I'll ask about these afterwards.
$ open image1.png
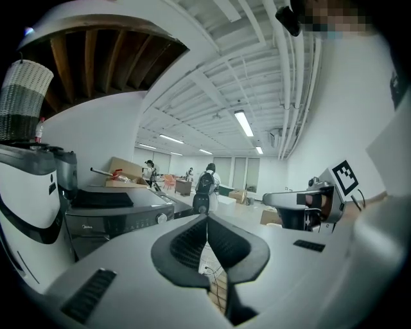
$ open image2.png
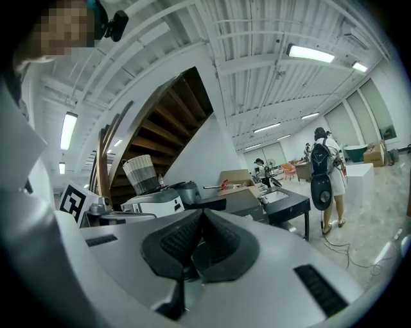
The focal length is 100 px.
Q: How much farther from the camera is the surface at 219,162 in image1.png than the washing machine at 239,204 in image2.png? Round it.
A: 5.2 m
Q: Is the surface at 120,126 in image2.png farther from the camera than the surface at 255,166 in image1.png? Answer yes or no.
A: no
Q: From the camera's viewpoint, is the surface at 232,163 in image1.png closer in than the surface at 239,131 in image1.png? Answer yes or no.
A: no
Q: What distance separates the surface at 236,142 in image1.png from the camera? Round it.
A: approx. 4.3 m
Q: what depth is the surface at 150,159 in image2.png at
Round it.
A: approx. 1.1 m
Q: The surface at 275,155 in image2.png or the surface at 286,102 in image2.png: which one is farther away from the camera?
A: the surface at 275,155 in image2.png
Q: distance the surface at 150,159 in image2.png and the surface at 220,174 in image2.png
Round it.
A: approx. 1.4 m
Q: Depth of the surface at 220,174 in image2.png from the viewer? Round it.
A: approx. 2.1 m
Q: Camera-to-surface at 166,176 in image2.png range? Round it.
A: approx. 2.3 m
